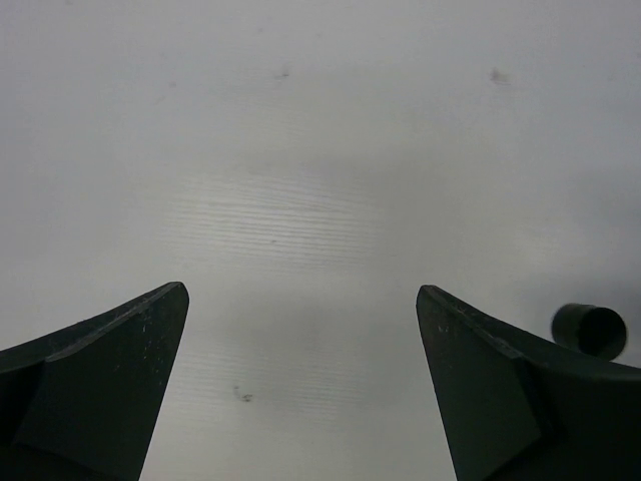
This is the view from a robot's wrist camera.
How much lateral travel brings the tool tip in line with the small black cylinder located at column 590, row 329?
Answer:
22.9 cm right
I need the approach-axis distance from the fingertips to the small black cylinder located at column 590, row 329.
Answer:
~6.9 cm
